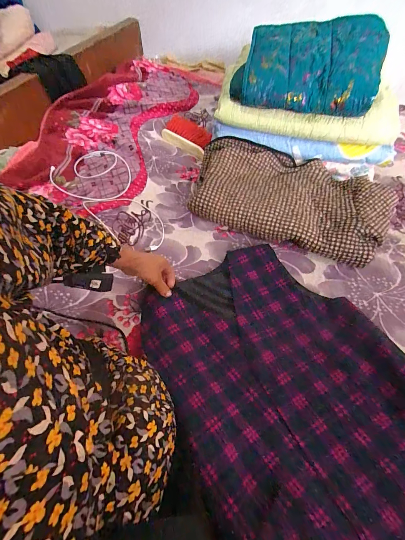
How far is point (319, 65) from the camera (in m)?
0.64
